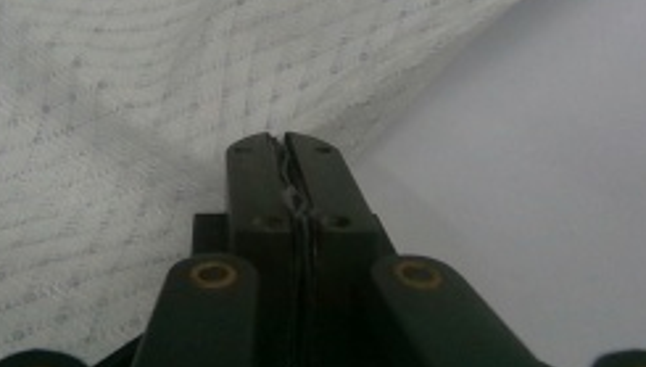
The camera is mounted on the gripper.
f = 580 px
What's the depth of the surface at (170, 38) in this frame?
~15cm
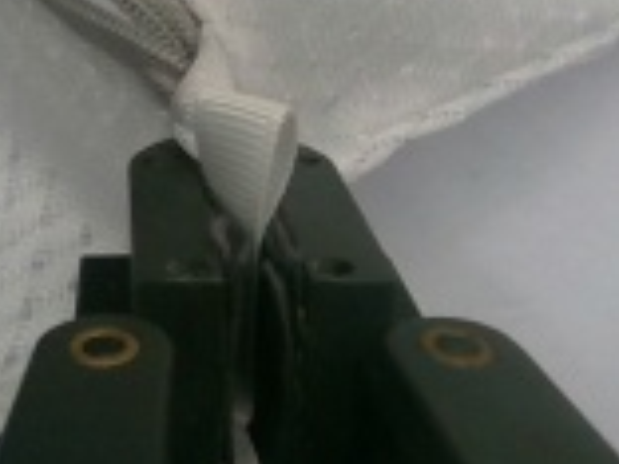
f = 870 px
What's the depth of the surface at (204, 247) in this frame?
~8cm
